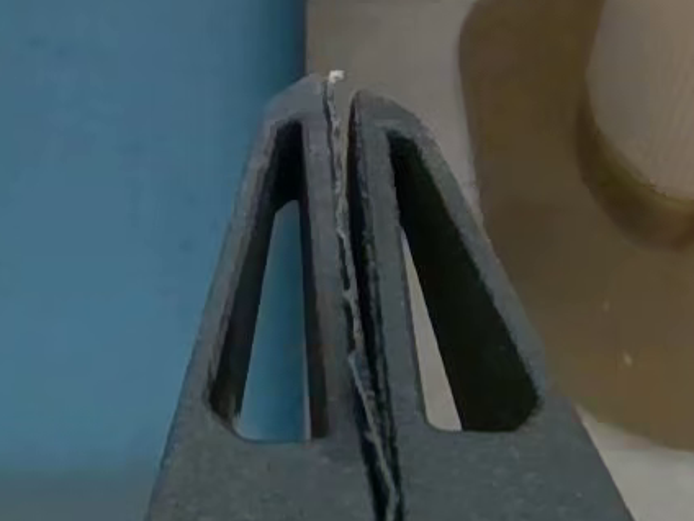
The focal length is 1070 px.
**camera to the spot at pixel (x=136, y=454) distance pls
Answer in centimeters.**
about 55.3 cm

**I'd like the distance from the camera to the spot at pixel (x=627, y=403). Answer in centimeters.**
about 107.5 cm

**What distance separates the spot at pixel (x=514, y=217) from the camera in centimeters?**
about 120.9 cm

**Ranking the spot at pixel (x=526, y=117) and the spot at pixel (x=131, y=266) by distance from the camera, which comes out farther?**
the spot at pixel (x=526, y=117)

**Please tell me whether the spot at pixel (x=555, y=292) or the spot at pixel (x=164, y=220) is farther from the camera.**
the spot at pixel (x=555, y=292)

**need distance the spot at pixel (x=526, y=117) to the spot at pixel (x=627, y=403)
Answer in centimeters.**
about 38.3 cm

